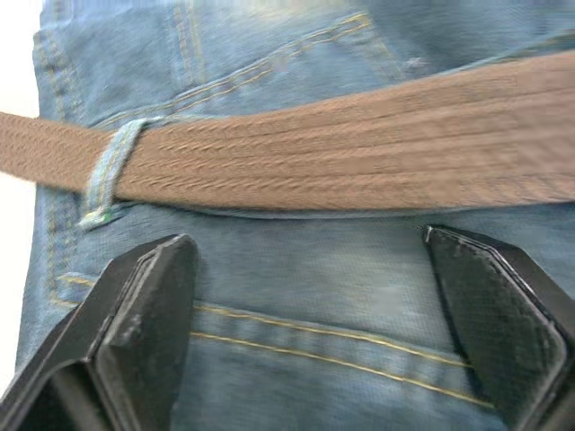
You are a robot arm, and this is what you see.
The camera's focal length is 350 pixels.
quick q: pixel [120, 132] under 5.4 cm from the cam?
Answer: no
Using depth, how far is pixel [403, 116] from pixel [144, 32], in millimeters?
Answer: about 125 mm
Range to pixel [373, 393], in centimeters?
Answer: about 8.1 cm
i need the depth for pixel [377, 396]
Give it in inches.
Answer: about 3.2 in
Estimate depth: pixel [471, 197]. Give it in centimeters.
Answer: about 8.6 cm
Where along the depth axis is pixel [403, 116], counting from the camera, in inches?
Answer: about 3.7 in
